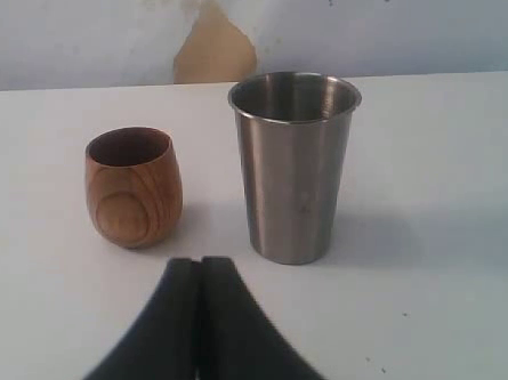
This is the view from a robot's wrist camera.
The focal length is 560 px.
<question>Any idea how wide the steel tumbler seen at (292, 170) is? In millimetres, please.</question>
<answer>Around 69 millimetres across.</answer>
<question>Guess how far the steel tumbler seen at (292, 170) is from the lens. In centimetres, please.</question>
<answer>Estimated at 35.5 centimetres.</answer>
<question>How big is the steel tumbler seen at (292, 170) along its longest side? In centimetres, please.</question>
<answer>13.3 centimetres.</answer>
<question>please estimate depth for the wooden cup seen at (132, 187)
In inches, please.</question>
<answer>15.0 inches.</answer>
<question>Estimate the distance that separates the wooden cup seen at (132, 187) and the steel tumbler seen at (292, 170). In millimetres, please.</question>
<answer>They're about 108 millimetres apart.</answer>
